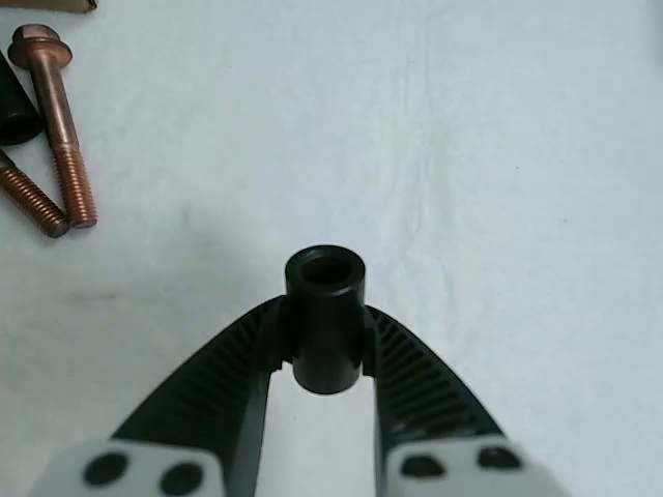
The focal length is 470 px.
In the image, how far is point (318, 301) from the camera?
111 mm

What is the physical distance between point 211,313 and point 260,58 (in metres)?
0.105

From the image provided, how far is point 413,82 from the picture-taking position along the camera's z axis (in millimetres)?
198

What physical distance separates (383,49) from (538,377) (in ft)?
0.482

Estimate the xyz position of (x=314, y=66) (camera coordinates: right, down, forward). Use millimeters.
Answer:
(-11, -76, 194)

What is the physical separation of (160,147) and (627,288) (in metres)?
0.193

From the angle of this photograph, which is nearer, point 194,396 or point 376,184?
point 194,396

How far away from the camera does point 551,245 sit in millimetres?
189

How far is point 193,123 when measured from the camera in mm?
184

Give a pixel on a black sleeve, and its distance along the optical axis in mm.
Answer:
[326, 295], 110 mm

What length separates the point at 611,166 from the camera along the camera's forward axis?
0.655 feet

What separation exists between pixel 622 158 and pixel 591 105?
27 mm

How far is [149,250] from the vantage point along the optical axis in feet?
0.564

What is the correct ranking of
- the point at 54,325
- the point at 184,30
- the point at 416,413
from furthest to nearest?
the point at 184,30 > the point at 54,325 > the point at 416,413

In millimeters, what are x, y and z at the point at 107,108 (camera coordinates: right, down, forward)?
(-90, -54, 181)

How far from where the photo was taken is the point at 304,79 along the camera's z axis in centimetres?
19.2

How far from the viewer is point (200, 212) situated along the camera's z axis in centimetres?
17.7

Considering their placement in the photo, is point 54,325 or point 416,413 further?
point 54,325
